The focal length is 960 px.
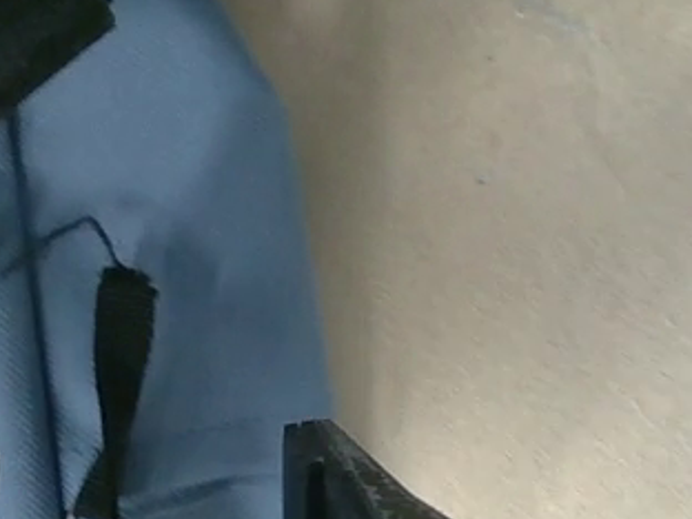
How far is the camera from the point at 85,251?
17.0 centimetres

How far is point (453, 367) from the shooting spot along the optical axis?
0.206 m

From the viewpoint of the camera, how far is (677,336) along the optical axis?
20.0cm

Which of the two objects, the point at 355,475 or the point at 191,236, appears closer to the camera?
the point at 355,475

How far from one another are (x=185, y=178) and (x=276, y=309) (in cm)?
3.0

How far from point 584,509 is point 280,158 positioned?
96 millimetres

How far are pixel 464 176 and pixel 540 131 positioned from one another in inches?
0.67

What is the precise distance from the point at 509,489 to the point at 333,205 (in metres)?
0.070

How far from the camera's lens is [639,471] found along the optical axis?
0.665 ft

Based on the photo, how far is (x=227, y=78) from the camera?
6.77 inches

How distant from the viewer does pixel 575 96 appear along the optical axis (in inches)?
7.79

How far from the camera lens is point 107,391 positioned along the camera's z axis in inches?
6.61

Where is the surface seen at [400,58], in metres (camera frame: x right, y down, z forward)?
(0.010, -0.041, 0.201)

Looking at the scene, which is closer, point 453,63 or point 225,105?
point 225,105

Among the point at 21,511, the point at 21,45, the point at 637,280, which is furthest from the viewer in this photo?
the point at 637,280

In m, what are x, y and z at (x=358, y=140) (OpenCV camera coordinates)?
(0.002, -0.025, 0.204)

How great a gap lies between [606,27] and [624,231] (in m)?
0.040

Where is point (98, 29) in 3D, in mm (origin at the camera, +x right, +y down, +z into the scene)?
(-24, -22, 90)

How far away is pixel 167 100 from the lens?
0.170 m

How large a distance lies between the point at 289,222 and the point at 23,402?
60 millimetres

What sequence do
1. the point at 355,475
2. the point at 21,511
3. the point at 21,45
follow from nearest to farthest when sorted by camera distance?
the point at 21,45, the point at 355,475, the point at 21,511

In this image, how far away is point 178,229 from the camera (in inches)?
6.83

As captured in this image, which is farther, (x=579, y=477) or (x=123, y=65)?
(x=579, y=477)
